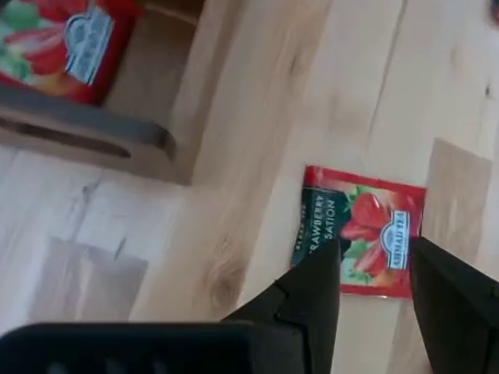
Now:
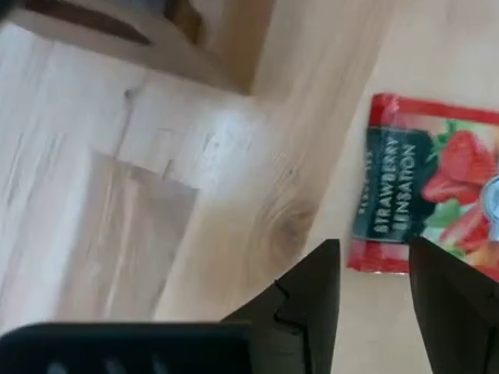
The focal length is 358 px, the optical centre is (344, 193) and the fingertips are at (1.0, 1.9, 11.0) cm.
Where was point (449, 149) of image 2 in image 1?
[358, 204]
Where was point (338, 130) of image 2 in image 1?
[258, 209]
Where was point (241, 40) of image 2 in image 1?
[189, 149]
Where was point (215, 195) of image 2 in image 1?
[162, 265]
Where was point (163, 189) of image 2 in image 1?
[117, 264]
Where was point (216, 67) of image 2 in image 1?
[176, 171]
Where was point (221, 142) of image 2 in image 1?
[168, 222]
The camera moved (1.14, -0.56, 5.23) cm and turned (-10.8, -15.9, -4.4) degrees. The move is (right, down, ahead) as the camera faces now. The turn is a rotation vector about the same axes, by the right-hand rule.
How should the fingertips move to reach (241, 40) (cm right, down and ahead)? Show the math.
Same point in image 1: (189, 149)
Lens distortion: small
With the camera's turn undone = (189, 149) rotated by (10.8, 15.9, 4.4) degrees = (299, 76)
Parallax in x = 299 - 241 = 58 px
Pixels from centre = 299 - 344 = -45 px
Depth = (focal length · move right - pixels from centre · move ahead) / parallax = (358 · 1.14 - (-45) · 5.23) / 58 = (408.12 - (-235.35)) / 58 = 643.47 / 58 = 11.1 cm
Right of the camera = (x - centre x) · depth / focal length = (241 - 344) · 11.1 / 358 = -3.2 cm
Down from the camera = (y - centre y) · depth / focal length = (40 - 193) · 11.1 / 358 = -4.7 cm
From the fingertips = (right, down, depth) - fingertips = (-3.2, -4.7, 11.1) - (1.0, 1.9, 11.0) = (-4.2, -6.6, 0.1) cm
Between the fingers? no
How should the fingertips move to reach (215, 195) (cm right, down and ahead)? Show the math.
Same point in image 1: (162, 265)
Lens distortion: small
With the camera's turn undone = (162, 265) rotated by (10.8, 15.9, 4.4) degrees = (274, 184)
Parallax in x = 274 - 215 = 59 px
Pixels from centre = 274 - 344 = -70 px
Depth = (focal length · move right - pixels from centre · move ahead) / parallax = (358 · 1.14 - (-70) · 5.23) / 59 = (408.12 - (-366.1)) / 59 = 774.22 / 59 = 13.1 cm
Right of the camera = (x - centre x) · depth / focal length = (215 - 344) · 13.1 / 358 = -4.7 cm
Down from the camera = (y - centre y) · depth / focal length = (195 - 193) · 13.1 / 358 = 0.1 cm
From the fingertips = (right, down, depth) - fingertips = (-4.7, 0.1, 13.1) - (1.0, 1.9, 11.0) = (-5.7, -1.8, 2.1) cm
Between the fingers? no
